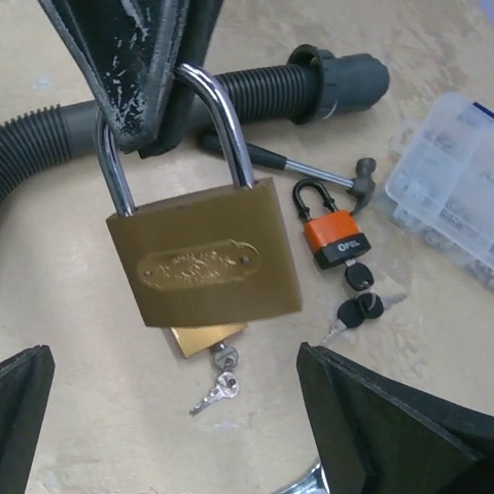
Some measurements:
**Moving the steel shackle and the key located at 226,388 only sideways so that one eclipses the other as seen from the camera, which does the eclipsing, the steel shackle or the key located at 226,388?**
the steel shackle

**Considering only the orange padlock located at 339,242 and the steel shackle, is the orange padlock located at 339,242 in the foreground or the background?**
the background

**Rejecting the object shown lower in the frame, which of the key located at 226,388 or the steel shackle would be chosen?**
the steel shackle

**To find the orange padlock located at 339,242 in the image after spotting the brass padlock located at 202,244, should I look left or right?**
right

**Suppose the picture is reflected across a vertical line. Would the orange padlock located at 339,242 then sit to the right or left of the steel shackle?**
left

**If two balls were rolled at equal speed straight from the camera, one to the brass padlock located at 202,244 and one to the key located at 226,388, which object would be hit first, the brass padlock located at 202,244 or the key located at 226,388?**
the brass padlock

